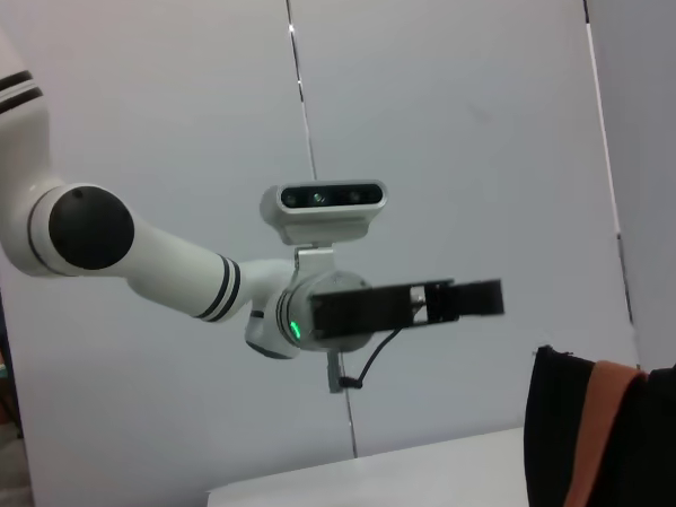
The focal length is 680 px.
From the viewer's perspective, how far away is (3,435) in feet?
13.935

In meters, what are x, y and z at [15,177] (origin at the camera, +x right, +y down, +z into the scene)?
(-0.222, -0.052, 0.478)

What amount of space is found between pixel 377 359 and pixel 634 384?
24.75 inches

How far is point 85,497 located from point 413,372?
440mm

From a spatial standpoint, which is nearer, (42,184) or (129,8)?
(42,184)

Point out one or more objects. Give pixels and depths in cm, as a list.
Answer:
- bag (652, 462): 27.4 cm

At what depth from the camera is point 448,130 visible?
2.997 feet

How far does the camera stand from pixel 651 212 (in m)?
0.898

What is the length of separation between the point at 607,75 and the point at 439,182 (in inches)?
10.66

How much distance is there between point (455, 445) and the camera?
87.1 centimetres

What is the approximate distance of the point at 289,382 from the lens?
0.886m

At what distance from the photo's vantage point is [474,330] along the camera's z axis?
3.022 feet

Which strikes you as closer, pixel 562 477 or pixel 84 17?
pixel 562 477

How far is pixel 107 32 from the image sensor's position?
853 millimetres

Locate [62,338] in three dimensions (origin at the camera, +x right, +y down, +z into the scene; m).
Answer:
(-0.340, 0.105, 0.853)

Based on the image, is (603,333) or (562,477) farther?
(603,333)

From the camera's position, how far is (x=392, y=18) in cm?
90.1

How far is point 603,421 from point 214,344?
643 millimetres
